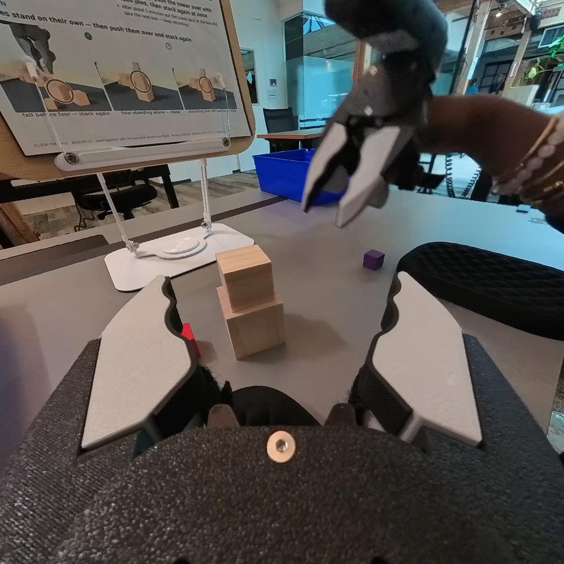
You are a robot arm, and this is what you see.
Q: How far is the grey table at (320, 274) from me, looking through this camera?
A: about 0.333 m
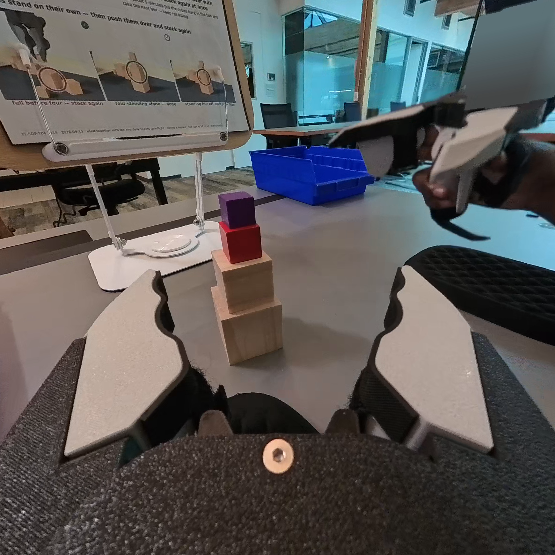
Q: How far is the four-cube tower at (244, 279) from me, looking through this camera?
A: about 0.192 m
